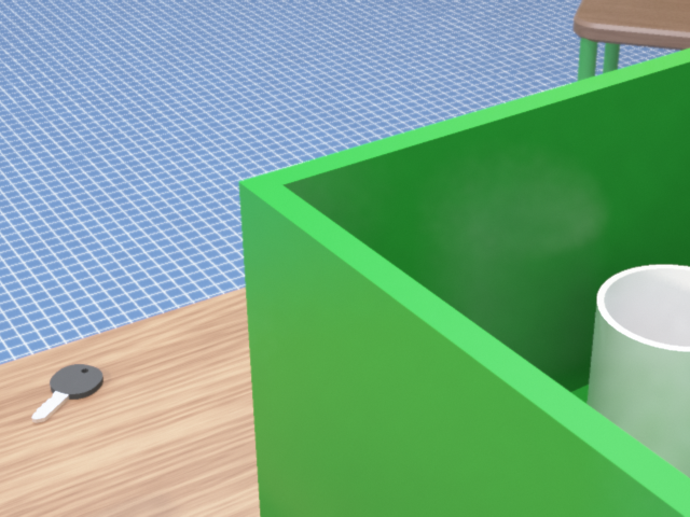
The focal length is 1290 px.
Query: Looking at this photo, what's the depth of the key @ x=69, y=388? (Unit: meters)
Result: 0.668
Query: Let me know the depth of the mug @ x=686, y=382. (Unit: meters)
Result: 0.561
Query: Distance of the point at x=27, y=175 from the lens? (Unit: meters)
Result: 2.598
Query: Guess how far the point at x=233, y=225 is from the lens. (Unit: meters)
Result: 2.402
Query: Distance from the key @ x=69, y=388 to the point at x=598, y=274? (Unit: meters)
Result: 0.276
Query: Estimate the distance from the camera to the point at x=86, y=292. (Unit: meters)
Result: 2.205
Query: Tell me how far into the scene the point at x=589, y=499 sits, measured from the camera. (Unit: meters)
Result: 0.364
